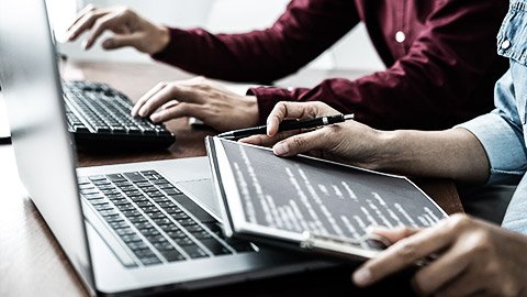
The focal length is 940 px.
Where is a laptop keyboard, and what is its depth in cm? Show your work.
Position in the image: (156, 219)
Opposite edges: (79, 182), (253, 250)
Span in pixels = √((253 - 79)² + (250 - 182)²) = 187 px
Physical span ≈ 16.6 cm
Distance from the camera = focal length · physical span / span in pixels = 940 · 16.6 / 187 = 83.4 cm
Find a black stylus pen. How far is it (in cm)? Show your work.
Position in the image: (287, 125)
Opposite edges: (217, 135), (354, 116)
Span in pixels = √((354 - 217)² + (135 - 116)²) = 138 px
Physical span ≈ 14.6 cm
Distance from the camera = focal length · physical span / span in pixels = 940 · 14.6 / 138 = 99.4 cm
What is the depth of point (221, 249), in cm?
78.8
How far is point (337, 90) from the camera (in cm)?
117.2
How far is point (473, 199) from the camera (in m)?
1.200
